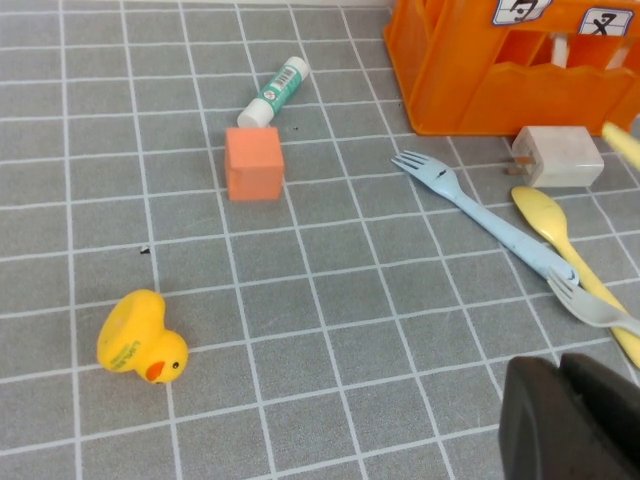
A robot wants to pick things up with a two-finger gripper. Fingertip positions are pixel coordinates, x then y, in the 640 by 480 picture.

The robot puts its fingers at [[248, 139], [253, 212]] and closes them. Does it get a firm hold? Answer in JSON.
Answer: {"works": true}

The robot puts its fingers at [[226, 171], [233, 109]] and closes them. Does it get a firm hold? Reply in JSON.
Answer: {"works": false, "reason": "finger_hits_object"}

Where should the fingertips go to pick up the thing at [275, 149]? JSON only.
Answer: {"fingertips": [[211, 175], [291, 172]]}

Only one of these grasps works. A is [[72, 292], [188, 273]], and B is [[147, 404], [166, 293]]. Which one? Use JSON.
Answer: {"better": "B", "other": "misses"}

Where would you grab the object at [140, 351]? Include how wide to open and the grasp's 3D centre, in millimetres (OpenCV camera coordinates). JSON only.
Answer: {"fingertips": [[78, 358], [201, 334]], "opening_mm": 68, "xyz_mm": [-100, 57, 349]}

